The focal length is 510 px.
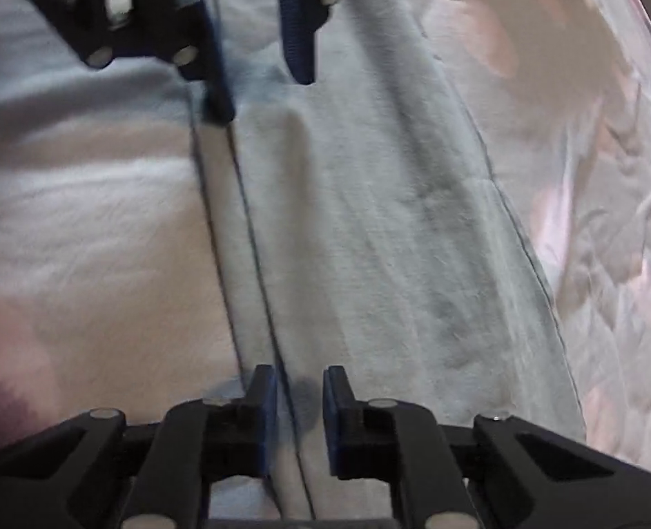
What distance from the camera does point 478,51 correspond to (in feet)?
1.071

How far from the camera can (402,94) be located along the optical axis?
0.248 meters

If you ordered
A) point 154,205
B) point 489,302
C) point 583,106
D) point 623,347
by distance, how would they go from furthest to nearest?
point 583,106, point 623,347, point 489,302, point 154,205

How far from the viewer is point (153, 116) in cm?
18.1

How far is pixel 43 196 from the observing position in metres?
0.153

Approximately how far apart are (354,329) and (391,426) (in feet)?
0.348

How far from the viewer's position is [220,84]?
17.0 cm

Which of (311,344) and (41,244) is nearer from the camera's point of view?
(41,244)

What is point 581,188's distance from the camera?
0.367m

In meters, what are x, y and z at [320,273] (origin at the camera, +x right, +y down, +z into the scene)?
(-0.002, 0.004, 0.199)

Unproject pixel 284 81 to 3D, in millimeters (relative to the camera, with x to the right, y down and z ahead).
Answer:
(-17, -78, 212)

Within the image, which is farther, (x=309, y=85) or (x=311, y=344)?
(x=309, y=85)

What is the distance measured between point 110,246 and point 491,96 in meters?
0.264

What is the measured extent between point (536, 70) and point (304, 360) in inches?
12.68

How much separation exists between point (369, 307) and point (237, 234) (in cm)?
6.1

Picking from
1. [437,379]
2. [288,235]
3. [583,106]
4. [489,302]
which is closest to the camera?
[288,235]

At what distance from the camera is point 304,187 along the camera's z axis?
0.672ft

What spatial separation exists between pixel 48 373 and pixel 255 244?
0.283ft

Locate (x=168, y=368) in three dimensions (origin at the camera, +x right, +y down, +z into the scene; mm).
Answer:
(-51, 34, 161)

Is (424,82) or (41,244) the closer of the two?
(41,244)

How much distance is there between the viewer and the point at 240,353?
0.176m

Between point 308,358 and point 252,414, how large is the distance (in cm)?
8.7

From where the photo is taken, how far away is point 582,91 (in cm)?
42.7
